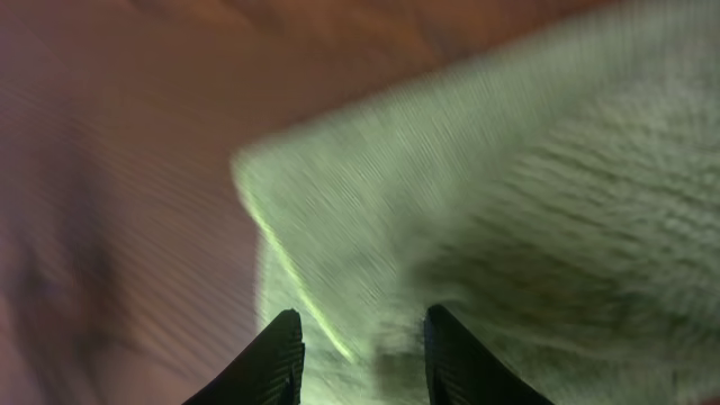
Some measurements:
Operator: Relative move from jaws to the green cloth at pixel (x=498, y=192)? A rough figure will do.
Robot: 0.05 m to the right / 0.02 m up / 0.04 m forward
